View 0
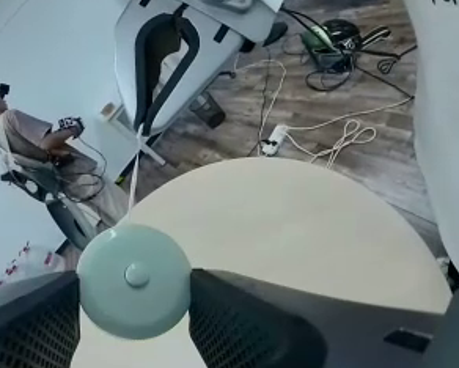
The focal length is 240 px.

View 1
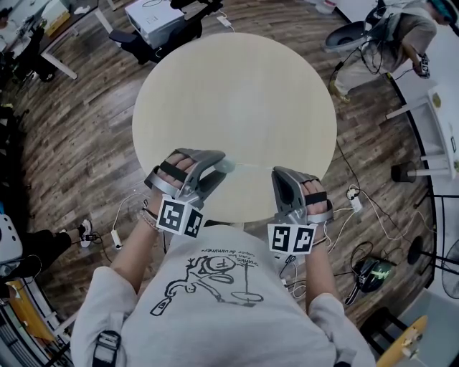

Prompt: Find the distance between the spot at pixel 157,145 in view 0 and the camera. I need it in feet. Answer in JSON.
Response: {"value_ft": 9.1}

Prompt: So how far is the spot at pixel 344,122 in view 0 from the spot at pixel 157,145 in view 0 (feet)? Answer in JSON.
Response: {"value_ft": 6.6}

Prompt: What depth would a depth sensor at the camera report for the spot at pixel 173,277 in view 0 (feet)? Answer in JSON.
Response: {"value_ft": 0.3}

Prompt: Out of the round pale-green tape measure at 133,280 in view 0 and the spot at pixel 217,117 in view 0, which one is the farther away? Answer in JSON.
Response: {"value": "spot at pixel 217,117 in view 0"}

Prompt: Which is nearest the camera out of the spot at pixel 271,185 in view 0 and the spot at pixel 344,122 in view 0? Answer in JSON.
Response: {"value": "spot at pixel 271,185 in view 0"}

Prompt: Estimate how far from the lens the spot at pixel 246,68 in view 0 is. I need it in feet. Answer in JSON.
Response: {"value_ft": 8.5}

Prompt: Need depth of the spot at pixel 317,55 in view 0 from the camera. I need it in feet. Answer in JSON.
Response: {"value_ft": 5.8}

